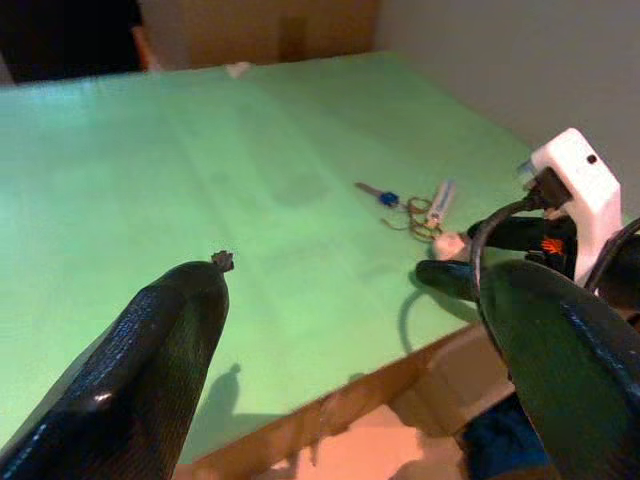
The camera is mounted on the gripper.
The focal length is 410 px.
Prompt: Tell me the distance between the camera and pixel (x=423, y=208).
Response: 0.393m

Prompt: what depth is pixel (x=177, y=317) at
Response: 0.070m

Prompt: What's the range from the camera to pixel (x=540, y=286)?
Response: 0.082m

Prompt: If you stretched a string from pixel (x=177, y=317) straight to pixel (x=441, y=364), how long would it be?
Response: 0.822m

Prompt: Which of pixel (x=142, y=213) and pixel (x=131, y=140) is at the greater distance from the camera?
Response: pixel (x=131, y=140)

Prompt: Pixel (x=53, y=240): less than 0.2m from camera? True or false?
Response: false

Prompt: Length of the straight line joining pixel (x=540, y=286) and pixel (x=423, y=208)?
Response: 0.318m

Prompt: Could you tell me how far apart pixel (x=131, y=140) and pixel (x=53, y=240) really are?
Response: 0.147m

